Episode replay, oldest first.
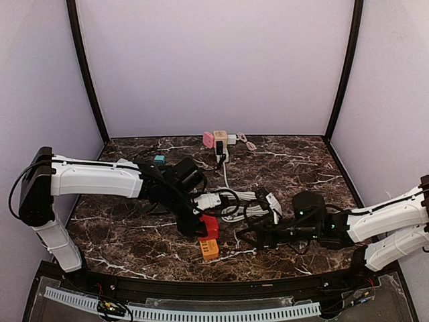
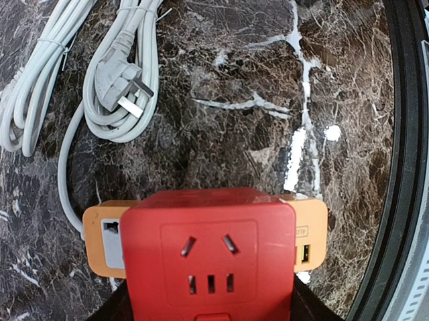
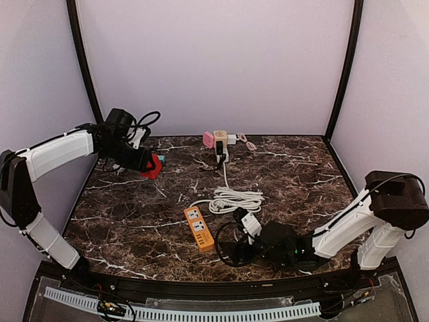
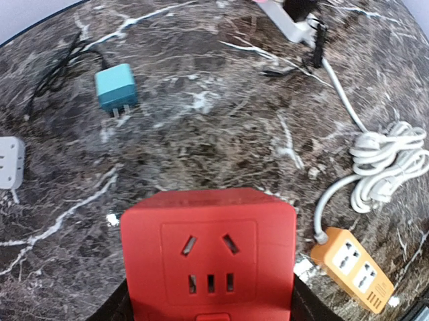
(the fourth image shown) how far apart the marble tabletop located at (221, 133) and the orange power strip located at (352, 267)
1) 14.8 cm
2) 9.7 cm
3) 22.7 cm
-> 3
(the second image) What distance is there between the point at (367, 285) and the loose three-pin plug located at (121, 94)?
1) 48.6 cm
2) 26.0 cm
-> 2
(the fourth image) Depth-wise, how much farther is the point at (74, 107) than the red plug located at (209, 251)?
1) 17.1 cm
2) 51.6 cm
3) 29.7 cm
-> 1
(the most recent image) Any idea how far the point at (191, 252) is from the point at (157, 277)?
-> 1.5 cm
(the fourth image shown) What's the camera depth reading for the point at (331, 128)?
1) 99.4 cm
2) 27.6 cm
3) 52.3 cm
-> 2
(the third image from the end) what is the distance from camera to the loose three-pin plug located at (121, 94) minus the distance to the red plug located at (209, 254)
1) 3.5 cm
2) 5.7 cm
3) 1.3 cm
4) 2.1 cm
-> 2
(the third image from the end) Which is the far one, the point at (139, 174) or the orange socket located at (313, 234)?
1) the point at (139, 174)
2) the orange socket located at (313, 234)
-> 1
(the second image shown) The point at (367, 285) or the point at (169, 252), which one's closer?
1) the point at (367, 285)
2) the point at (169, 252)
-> 2
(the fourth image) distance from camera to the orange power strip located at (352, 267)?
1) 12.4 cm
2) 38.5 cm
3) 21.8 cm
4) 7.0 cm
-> 3
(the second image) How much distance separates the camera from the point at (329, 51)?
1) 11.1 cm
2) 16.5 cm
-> 2
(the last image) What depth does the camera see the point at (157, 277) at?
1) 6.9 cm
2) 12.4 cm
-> 1
